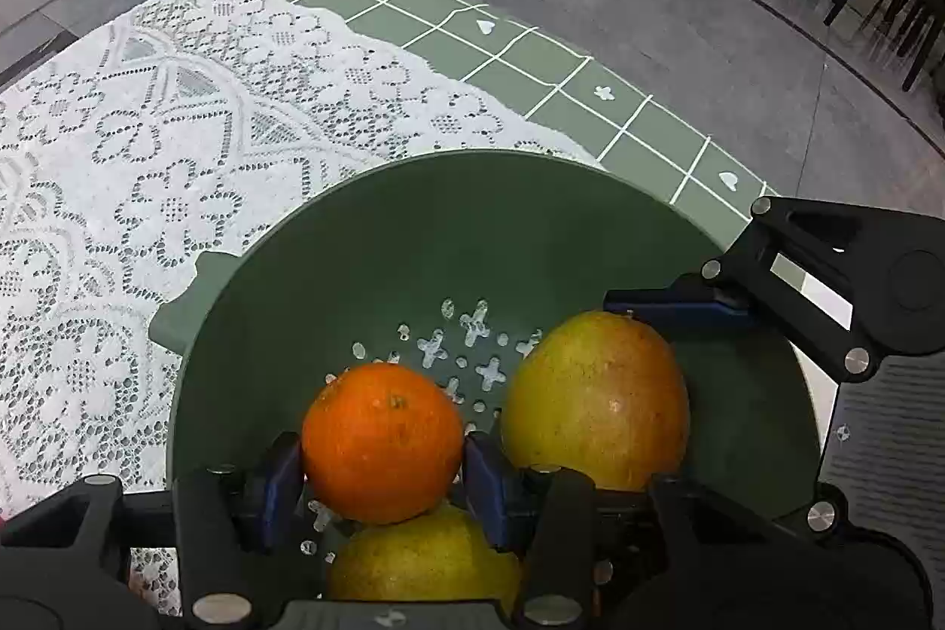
Q: If this photo were mirrored horizontally, which would appear on the right, the yellow-green fruit @ (597, 402) or the orange fruit @ (379, 432)?
A: the orange fruit
Q: To tow the orange fruit @ (379, 432) farther from the yellow-green fruit @ (597, 402), which way should the robot drag it, right or left?
A: left
